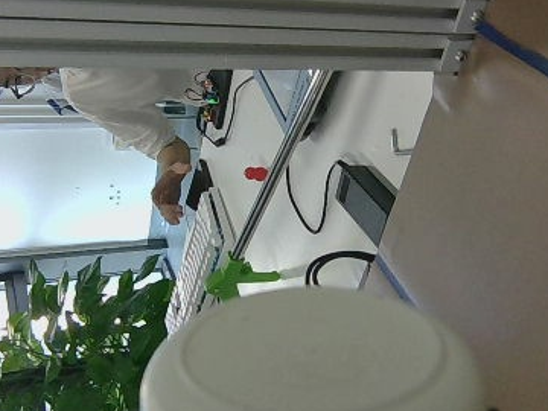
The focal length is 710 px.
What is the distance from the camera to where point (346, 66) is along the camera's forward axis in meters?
0.472

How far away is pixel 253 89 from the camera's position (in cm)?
112.0

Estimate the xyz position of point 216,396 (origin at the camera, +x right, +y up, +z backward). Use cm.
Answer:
(-0.9, -2.9, -10.7)

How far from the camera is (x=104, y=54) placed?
0.407 m

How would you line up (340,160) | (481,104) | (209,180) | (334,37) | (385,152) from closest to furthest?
(334,37) → (481,104) → (385,152) → (340,160) → (209,180)

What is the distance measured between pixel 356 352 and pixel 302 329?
1.1 centimetres

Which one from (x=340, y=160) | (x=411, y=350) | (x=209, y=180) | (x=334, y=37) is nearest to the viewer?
(x=411, y=350)

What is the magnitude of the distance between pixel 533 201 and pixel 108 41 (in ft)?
0.994

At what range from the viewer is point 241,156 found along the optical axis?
1.167m

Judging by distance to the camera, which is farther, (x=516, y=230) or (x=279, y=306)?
(x=516, y=230)

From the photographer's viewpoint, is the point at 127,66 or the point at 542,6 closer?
the point at 127,66

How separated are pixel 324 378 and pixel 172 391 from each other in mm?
24

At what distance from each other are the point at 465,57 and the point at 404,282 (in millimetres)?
210

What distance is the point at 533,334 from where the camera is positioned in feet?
1.623

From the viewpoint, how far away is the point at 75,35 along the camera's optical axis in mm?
396

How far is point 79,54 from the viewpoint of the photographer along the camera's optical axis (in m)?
0.402

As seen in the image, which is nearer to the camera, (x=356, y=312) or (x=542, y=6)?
(x=356, y=312)

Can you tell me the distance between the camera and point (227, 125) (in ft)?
4.019

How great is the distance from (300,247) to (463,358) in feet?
2.810

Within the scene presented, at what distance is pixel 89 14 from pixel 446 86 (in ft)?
0.982

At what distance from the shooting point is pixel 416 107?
740 millimetres

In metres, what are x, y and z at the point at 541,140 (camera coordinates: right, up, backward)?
(0.182, 0.044, -0.486)

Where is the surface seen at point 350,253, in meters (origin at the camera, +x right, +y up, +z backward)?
(0.087, -0.054, -0.805)
